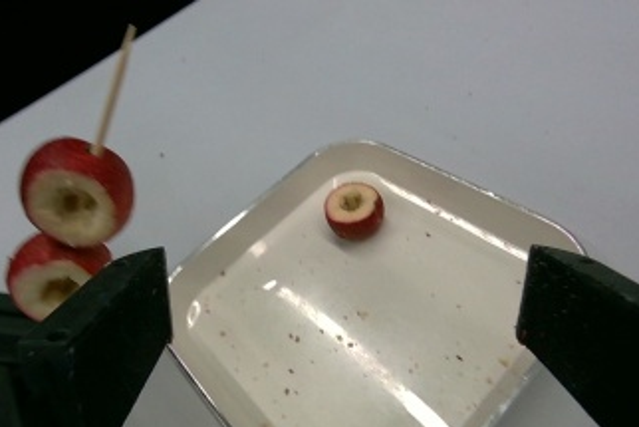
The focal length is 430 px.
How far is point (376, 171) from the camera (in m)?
0.244
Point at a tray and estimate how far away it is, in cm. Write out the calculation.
Position in the image: (356, 362)
Edge pixels: (195, 252), (514, 395)
Span in the image = sqrt((514 - 195)^2 + (395 - 252)^2) = 350 px
True span ≈ 15.6 cm
Distance from the camera = focal length * true span / span in the image = 430 * 15.6 / 350 = 19.2 cm
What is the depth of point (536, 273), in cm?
9.2
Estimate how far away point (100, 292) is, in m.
0.074
